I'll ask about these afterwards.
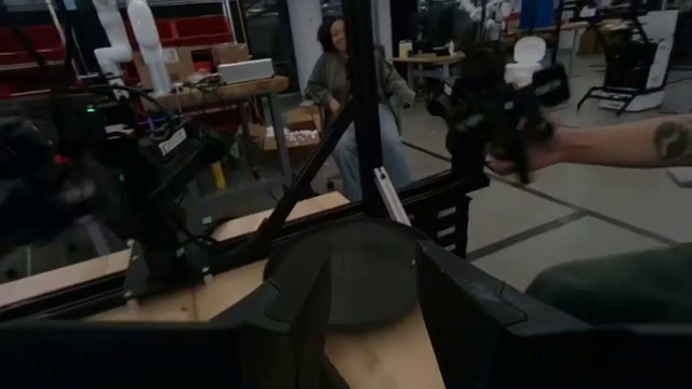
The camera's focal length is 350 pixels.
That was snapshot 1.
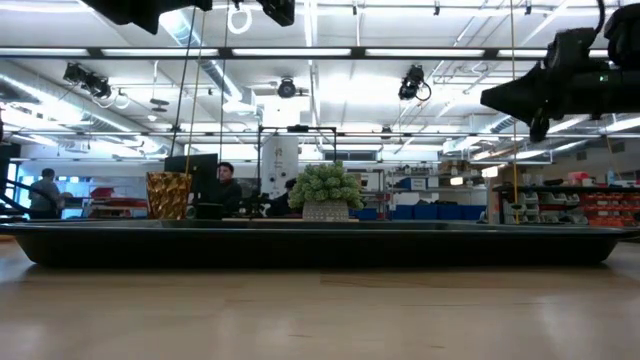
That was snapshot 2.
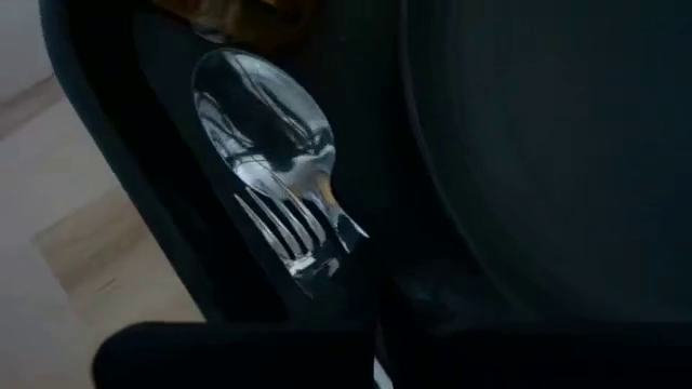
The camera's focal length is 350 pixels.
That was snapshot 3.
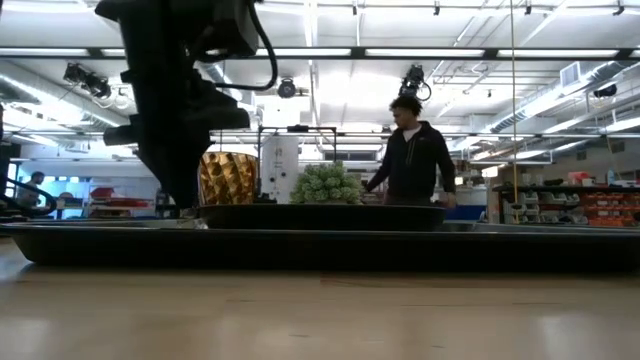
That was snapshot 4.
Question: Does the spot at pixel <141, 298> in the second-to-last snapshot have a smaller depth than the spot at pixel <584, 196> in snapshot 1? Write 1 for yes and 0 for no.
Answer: 1

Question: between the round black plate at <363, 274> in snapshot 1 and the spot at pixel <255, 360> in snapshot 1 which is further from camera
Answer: The round black plate at <363, 274> in snapshot 1

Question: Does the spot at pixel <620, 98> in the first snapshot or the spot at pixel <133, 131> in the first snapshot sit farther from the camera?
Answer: The spot at pixel <620, 98> in the first snapshot

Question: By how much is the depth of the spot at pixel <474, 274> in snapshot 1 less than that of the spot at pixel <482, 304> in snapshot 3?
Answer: 51 millimeters

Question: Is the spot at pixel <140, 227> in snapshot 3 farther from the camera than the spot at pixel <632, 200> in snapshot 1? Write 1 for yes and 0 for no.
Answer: 0

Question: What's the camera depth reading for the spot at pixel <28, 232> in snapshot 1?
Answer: 311 millimeters

